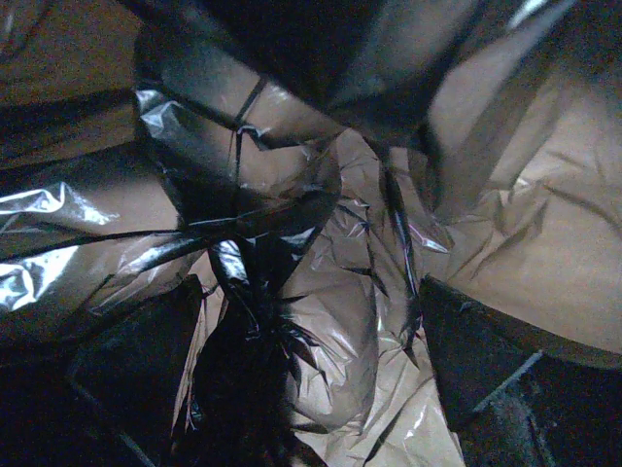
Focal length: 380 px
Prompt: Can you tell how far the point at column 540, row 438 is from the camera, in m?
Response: I'd estimate 0.070m.

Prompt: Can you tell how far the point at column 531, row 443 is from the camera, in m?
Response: I'd estimate 0.073m.

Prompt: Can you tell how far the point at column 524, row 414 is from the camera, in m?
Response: I'd estimate 0.075m.

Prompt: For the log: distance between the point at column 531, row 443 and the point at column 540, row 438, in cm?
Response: About 0.4cm, straight-line.

